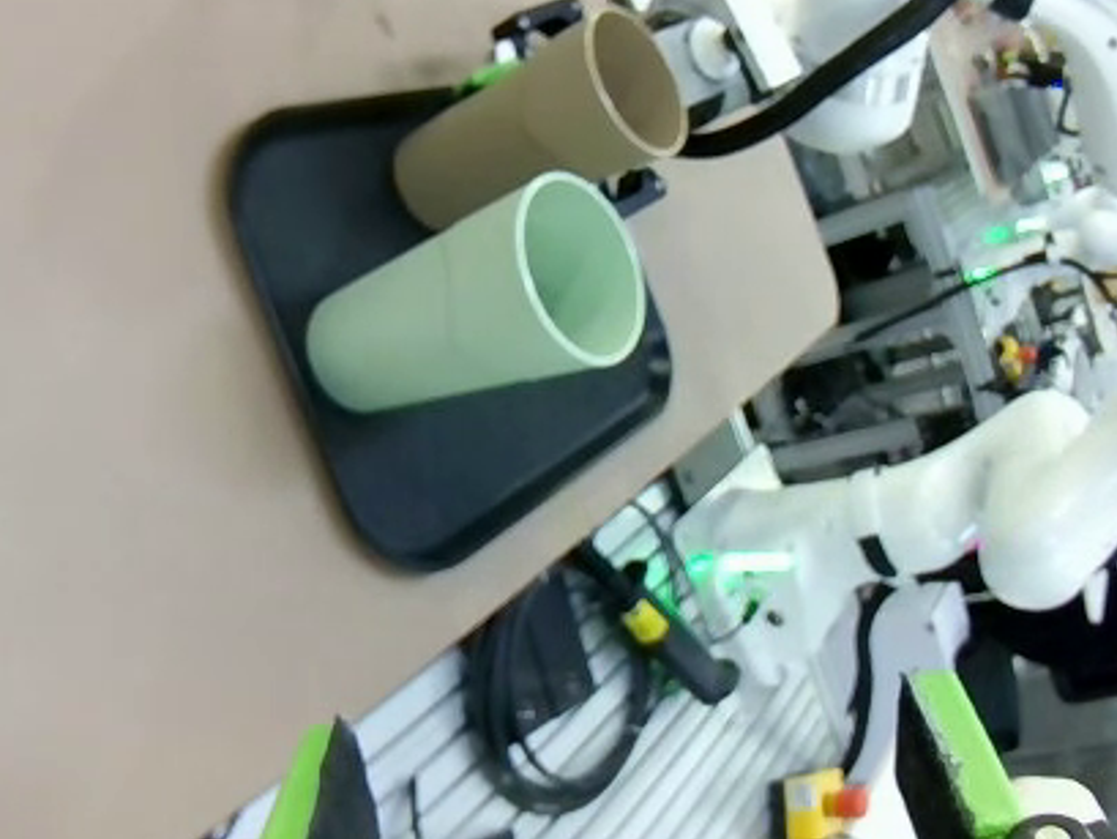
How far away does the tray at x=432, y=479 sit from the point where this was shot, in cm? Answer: 54.8 cm
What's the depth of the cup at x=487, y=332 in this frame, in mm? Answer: 414 mm
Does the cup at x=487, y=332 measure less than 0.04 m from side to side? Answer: no
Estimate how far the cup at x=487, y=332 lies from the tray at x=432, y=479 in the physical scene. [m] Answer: 0.163 m
